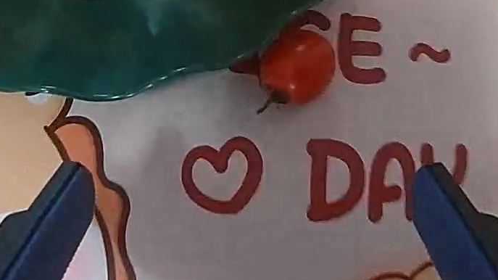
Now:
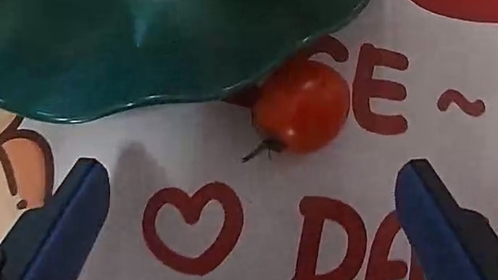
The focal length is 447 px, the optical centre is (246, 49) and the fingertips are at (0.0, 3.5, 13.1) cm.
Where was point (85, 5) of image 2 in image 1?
[111, 7]
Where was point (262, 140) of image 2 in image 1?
[269, 95]
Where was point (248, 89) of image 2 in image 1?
[251, 59]
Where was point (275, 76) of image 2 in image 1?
[272, 45]
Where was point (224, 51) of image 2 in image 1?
[228, 31]
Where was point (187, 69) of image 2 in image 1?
[202, 47]
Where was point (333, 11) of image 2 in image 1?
out of view
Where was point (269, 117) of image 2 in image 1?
[272, 79]
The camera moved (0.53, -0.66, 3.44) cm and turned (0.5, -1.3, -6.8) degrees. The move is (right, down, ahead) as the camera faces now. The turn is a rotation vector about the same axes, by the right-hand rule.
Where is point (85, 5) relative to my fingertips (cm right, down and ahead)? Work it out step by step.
Match in image 1: (111, 7)
Lens distortion: small
Without the rotation = (111, 7) rotated by (-0.5, 1.3, 6.8) degrees = (128, -4)
Shift in x = 128 − 85 = 43 px
Pixels from centre = 128 − 246 = -118 px
Depth = (focal length × move right − pixels from centre × move ahead) / shift = (447 × 0.53 − (-118) × 3.44) / 43 = (236.91 − (-405.92)) / 43 = 642.83 / 43 = 14.9 cm
Right of the camera ≈ -5.7 cm
Down from the camera ≈ -1.6 cm
From the fingertips = (right, down, depth) − fingertips = (-5.7, -1.6, 14.9) − (0.0, 3.5, 13.1) = (-5.7, -5.1, 1.8) cm
Between the fingers? no
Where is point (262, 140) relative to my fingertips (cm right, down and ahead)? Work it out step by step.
Match in image 1: (269, 95)
Lens distortion: small
Without the rotation = (269, 95) rotated by (-0.5, 1.3, 6.8) degrees = (273, 102)
Shift in y = 102 − 140 = -38 px
Pixels from centre = 102 − 49 = 53 px
Depth = (focal length × move down − pixels from centre × move ahead) / shift = (447 × (-0.66) − 53 × 3.44) / (-38) = (-295.02 − 182.32) / (-38) = -477.34 / (-38) = 12.6 cm
Right of the camera = (x − centre x) × depth / focal length = (262 − 246) × 12.6 / 447 = 0.5 cm
Down from the camera = (y − centre y) × depth / focal length = (140 − 49) × 12.6 / 447 = 2.6 cm
From the fingertips = (right, down, depth) − fingertips = (0.5, 2.6, 12.6) − (0.0, 3.5, 13.1) = (0.5, -0.9, -0.5) cm
Between the fingers? yes
